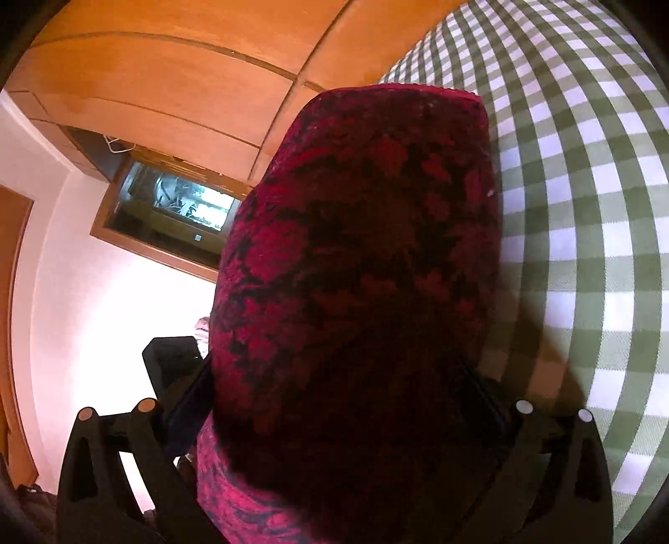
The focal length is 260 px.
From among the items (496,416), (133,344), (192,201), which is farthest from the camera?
(192,201)

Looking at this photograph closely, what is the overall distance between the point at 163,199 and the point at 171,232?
49.8cm

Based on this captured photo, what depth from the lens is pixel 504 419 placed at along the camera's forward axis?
0.062m

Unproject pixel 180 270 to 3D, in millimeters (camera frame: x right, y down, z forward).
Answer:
(-1443, -97, 2102)

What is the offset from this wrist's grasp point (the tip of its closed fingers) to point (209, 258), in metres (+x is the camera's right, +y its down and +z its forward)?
(-1.836, -0.368, 3.349)

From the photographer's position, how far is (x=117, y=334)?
5.595ft

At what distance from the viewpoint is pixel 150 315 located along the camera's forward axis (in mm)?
1911

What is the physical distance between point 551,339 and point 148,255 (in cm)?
264.3

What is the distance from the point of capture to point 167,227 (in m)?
3.076

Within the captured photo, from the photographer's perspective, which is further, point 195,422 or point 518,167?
point 518,167

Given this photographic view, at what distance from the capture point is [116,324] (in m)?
1.716

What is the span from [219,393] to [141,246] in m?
2.591

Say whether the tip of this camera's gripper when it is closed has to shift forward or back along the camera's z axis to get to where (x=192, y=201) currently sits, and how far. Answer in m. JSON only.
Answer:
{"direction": "forward", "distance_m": 3.030}

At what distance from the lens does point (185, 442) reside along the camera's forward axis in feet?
0.221

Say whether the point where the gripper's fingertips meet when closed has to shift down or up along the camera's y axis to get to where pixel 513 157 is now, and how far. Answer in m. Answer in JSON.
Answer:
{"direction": "up", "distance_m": 0.107}

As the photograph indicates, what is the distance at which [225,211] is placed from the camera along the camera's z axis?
3.440 meters

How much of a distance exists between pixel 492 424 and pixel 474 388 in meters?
0.018

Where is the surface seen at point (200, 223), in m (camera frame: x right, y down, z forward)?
(-1.921, -0.827, 3.283)

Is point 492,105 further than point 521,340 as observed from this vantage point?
Yes

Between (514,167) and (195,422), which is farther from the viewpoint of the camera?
(514,167)

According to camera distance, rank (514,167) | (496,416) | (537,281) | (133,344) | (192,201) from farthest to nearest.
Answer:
(192,201)
(133,344)
(514,167)
(537,281)
(496,416)

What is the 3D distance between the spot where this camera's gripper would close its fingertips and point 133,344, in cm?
252.9

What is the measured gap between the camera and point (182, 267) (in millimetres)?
2120

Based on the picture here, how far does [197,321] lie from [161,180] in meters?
2.264

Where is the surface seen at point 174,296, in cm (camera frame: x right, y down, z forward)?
(-148.0, 14.8, 205.0)

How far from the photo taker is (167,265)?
6.721ft

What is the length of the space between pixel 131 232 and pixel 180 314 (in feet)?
5.743
